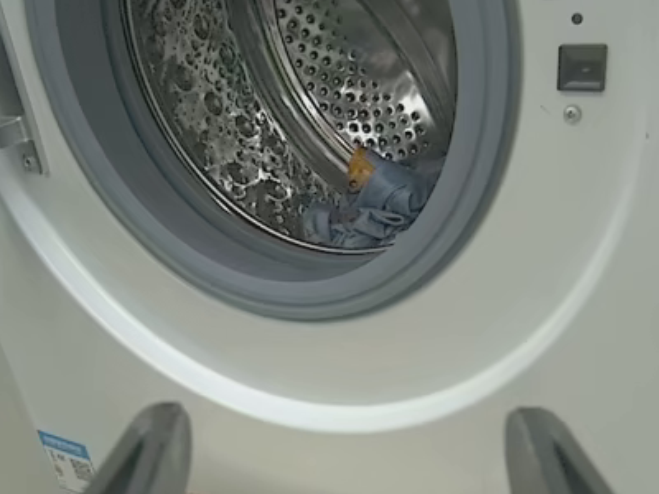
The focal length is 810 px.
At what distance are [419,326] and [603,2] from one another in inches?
7.80

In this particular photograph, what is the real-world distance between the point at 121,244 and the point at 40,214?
6.5cm

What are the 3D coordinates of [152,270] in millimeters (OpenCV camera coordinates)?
(-123, 17, 560)

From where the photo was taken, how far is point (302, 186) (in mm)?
717

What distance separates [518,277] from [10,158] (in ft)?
1.144

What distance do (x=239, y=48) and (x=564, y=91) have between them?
1.449 feet

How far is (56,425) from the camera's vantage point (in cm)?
66.6

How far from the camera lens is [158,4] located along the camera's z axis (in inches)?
27.94

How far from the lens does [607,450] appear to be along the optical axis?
430mm

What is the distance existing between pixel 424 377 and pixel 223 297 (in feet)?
0.472

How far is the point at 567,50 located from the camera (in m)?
0.374

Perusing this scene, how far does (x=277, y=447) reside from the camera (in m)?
0.555

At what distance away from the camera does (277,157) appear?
0.750 m

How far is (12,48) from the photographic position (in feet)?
1.707

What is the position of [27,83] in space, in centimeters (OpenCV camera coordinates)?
(-19.3, -10.3, 52.8)

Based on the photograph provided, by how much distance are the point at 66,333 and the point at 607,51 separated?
0.423m

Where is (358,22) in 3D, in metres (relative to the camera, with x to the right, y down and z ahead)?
(0.024, -0.197, 0.750)

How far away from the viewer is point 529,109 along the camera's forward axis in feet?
1.296
